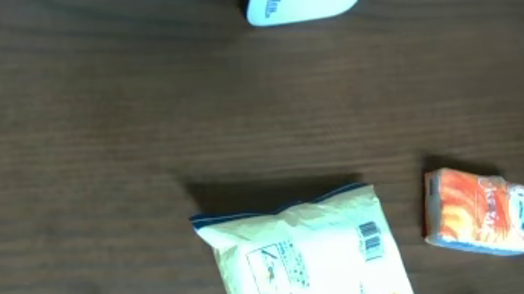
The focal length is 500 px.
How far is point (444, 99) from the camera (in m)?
0.39
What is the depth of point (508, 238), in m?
0.34
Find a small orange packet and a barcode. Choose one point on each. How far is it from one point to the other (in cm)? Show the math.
Small orange packet: pixel (477, 206), depth ≈ 34.1 cm
Barcode: pixel (372, 250), depth ≈ 31.1 cm
Gap across the image ≈ 8.6 cm
Depth gap = 34.1 − 31.1 = 3.0 cm
Total distance = √(gap across the image² + depth gap²) = √(8.6² + 3.0²) = 9.1 cm
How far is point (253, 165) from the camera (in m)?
0.35
